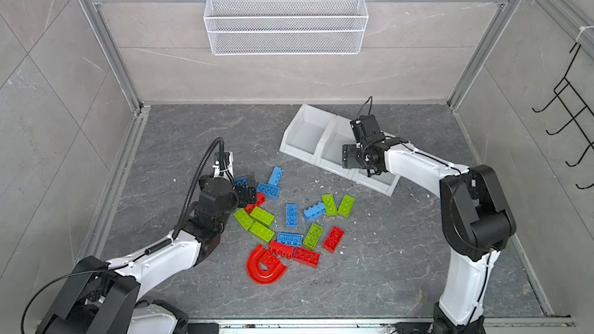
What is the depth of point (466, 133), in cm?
121.8
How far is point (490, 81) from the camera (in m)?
1.071
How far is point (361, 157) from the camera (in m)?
0.835
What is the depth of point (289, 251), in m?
0.858
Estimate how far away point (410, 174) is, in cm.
65.9
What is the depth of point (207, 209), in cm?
66.7
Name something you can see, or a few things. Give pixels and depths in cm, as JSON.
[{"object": "green brick", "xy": [311, 241], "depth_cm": 88.2}, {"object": "blue brick", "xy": [294, 240], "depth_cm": 88.6}, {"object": "green brick", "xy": [265, 217], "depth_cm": 92.9}, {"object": "blue brick", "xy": [293, 222], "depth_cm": 92.1}, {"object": "green brick", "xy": [242, 217], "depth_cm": 94.1}, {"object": "green brick", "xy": [261, 230], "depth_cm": 90.5}]
